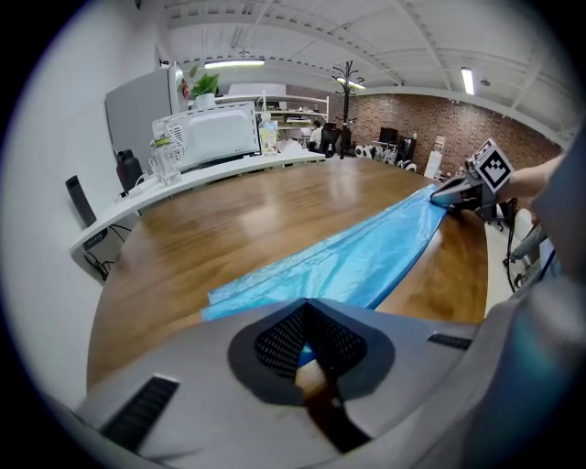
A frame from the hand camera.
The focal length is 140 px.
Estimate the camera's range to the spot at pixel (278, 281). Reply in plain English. 12.5 centimetres from the camera.
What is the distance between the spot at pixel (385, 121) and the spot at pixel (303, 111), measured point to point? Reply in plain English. 251.2 centimetres or so.
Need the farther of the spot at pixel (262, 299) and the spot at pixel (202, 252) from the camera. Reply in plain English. The spot at pixel (202, 252) is farther.
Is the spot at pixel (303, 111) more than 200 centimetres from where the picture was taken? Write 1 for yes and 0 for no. 1
